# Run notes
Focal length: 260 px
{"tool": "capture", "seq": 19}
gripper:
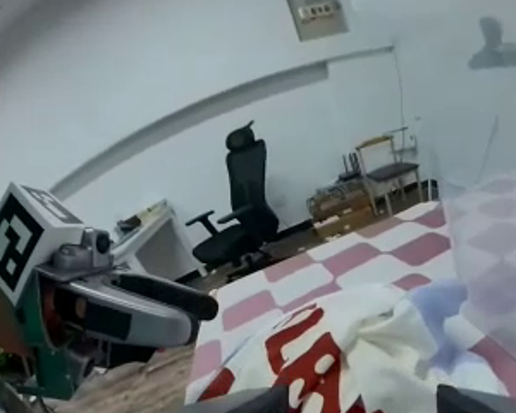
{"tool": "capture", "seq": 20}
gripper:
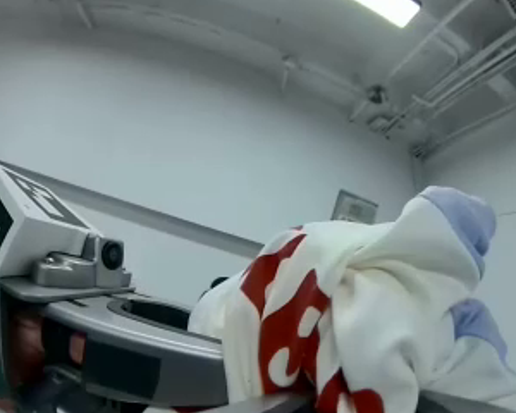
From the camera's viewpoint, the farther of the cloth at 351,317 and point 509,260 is point 509,260.
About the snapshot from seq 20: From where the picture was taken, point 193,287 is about 2.39m away.
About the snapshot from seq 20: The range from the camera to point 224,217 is 2.43m.
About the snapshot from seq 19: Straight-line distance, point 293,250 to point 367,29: 2.14m.
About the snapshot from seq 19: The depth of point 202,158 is 2.52m.
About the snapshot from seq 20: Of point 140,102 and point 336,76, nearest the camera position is point 336,76.
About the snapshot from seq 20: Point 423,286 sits 0.08m from the camera.
